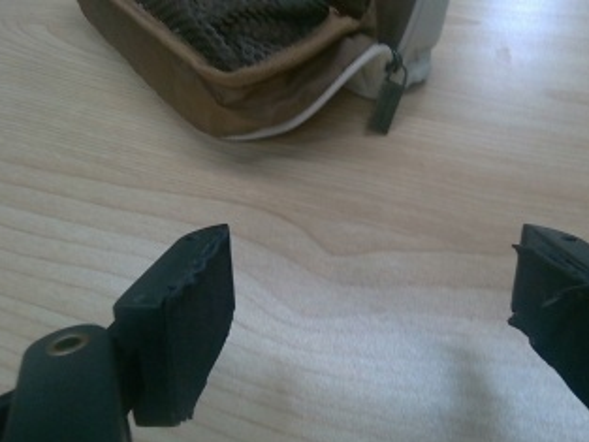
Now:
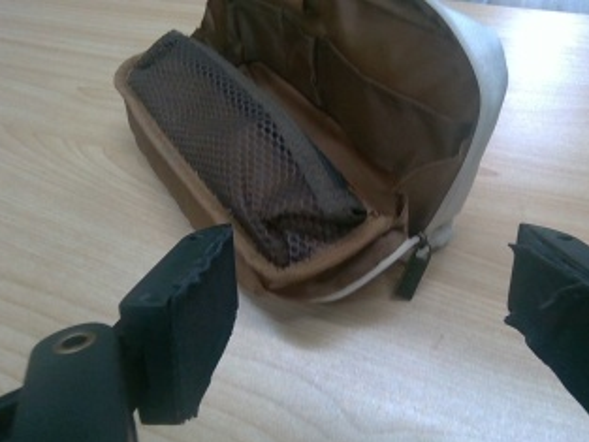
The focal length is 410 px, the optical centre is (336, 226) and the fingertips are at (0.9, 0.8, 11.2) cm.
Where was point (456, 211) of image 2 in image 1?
[433, 40]
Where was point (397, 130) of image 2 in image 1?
out of view
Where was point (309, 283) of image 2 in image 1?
[268, 96]
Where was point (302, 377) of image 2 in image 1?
[267, 209]
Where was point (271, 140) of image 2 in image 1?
out of view
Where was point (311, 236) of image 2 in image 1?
[268, 41]
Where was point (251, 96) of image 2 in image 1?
out of view
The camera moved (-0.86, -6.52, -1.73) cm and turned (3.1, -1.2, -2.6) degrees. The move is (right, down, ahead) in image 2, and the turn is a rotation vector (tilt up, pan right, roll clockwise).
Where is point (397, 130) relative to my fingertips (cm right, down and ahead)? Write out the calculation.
In image 1: out of view, so can't triangulate
Estimated depth: about 20.6 cm
Right of the camera = (x - centre x) * depth / focal length = (397 - 336) * 20.6 / 410 = 3.1 cm
Down from the camera = (y - centre y) * depth / focal length = (130 - 226) * 20.6 / 410 = -4.8 cm
From the fingertips = (right, down, depth) - fingertips = (3.1, -4.8, 20.6) - (0.9, 0.8, 11.2) = (2.2, -5.6, 9.4) cm
Between the fingers? no
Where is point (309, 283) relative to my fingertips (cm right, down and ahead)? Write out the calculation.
In image 1: (268, 96)
Lens distortion: small
With the camera's turn undone = (268, 96) rotated by (-3.1, 1.2, 2.6) degrees = (283, 118)
Shift in y = 118 - 283 = -165 px
Pixels from centre = 118 - 226 = -108 px
Depth = (focal length * move down - pixels from centre * move ahead) / shift = (410 * (-6.52) - (-108) * (-1.73)) / (-165) = (-2673.2 - 186.84) / (-165) = -2860.04 / (-165) = 17.3 cm
Right of the camera = (x - centre x) * depth / focal length = (309 - 336) * 17.3 / 410 = -1.1 cm
Down from the camera = (y - centre y) * depth / focal length = (283 - 226) * 17.3 / 410 = 2.4 cm
From the fingertips = (right, down, depth) - fingertips = (-1.1, 2.4, 17.3) - (0.9, 0.8, 11.2) = (-2.0, 1.6, 6.1) cm
Between the fingers? no
